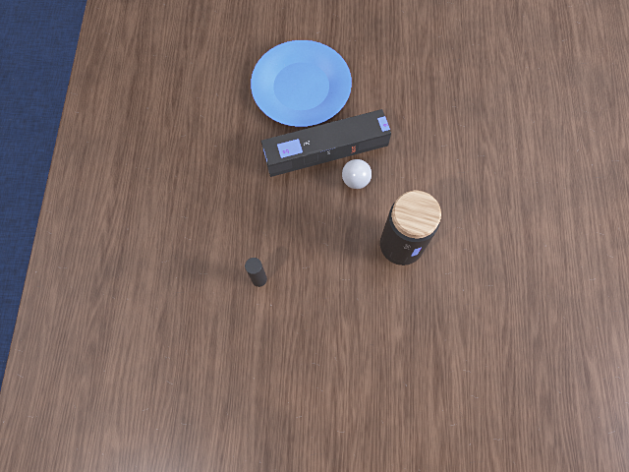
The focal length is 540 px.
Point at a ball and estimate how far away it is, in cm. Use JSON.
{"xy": [357, 174], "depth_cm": 75.8}
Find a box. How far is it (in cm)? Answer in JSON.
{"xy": [326, 143], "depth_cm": 77.4}
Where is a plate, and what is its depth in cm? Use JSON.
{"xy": [301, 83], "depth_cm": 84.9}
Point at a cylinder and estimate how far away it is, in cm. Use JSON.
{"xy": [256, 271], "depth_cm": 68.1}
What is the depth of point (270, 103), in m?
0.830
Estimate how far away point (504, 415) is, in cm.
69.3
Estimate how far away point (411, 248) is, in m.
0.676
